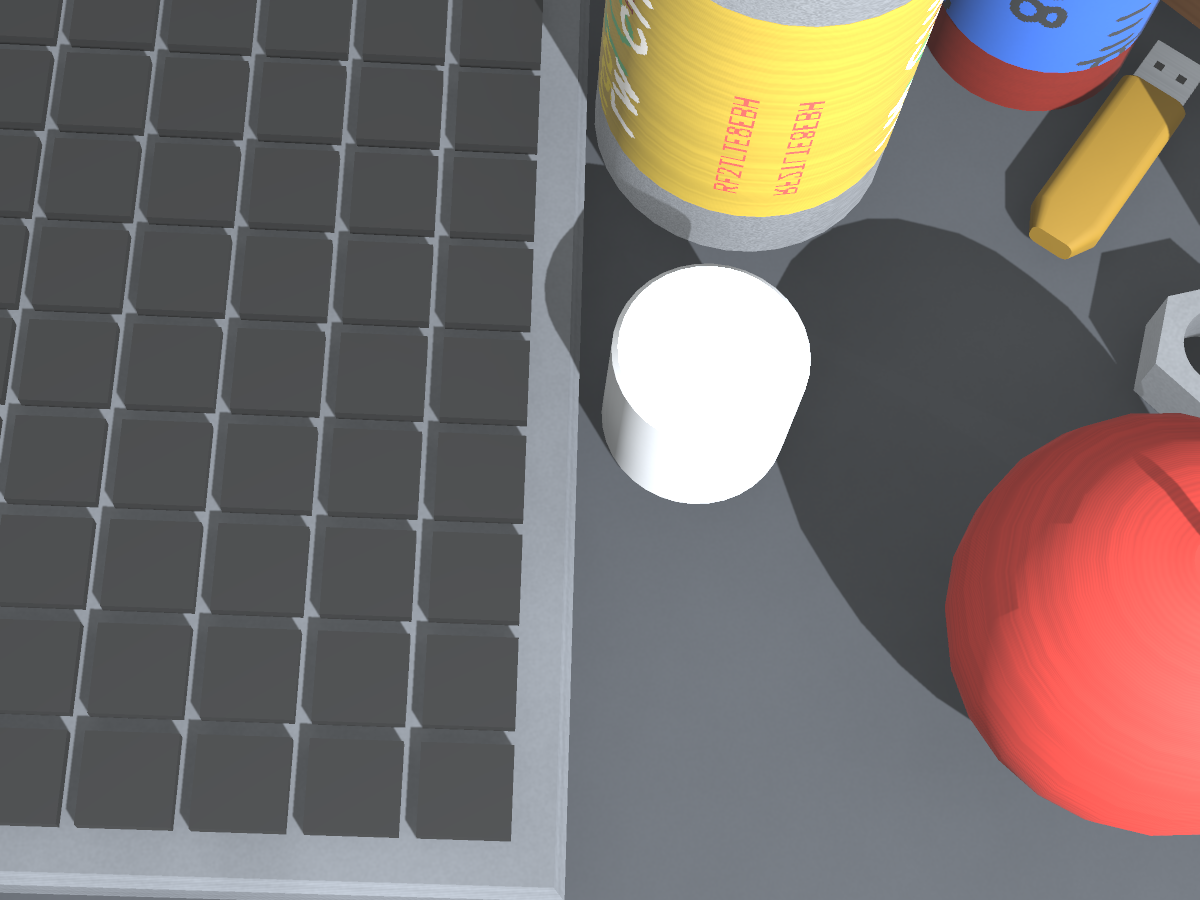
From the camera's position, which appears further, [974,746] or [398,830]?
[974,746]

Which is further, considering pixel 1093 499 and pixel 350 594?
pixel 350 594

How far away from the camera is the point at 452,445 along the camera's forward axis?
349 mm

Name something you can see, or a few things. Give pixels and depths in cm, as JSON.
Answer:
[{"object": "USB stick", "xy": [1113, 153], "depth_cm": 38.8}]

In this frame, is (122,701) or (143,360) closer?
(122,701)

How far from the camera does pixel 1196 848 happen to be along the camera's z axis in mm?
347

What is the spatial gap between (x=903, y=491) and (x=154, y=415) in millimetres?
141

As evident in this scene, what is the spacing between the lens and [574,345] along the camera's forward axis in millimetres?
361

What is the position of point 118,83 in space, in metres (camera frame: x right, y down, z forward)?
(-0.093, -0.071, 0.371)

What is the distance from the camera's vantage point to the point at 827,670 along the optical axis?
355mm

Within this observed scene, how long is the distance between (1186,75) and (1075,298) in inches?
2.18

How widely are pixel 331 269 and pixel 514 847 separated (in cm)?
11.4

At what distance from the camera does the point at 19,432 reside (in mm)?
345

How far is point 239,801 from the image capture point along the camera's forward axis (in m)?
0.32

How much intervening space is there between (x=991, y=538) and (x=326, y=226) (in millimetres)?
138

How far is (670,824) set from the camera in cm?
34.3

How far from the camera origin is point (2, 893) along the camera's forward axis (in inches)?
13.09

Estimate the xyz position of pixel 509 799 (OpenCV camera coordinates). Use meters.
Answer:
(-0.015, 0.059, 0.326)
